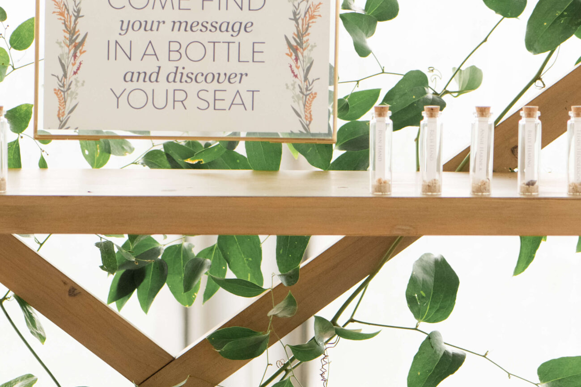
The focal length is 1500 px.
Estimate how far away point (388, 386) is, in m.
1.437
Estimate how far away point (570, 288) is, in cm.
142.7
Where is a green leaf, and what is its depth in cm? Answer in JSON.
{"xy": [430, 369], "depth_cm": 122.4}
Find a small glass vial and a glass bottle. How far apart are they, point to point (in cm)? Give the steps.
Small glass vial: at (381, 152), depth ≈ 116.0 cm
Glass bottle: at (528, 152), depth ≈ 115.4 cm
Gap across the image ≈ 11.3 cm
Depth gap = 116.0 - 115.4 = 0.6 cm
Distance = √(gap across the image² + depth gap²) = √(11.3² + 0.6²) = 11.3 cm
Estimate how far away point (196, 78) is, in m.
1.173
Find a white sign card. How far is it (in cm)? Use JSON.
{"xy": [187, 32], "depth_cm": 117.1}
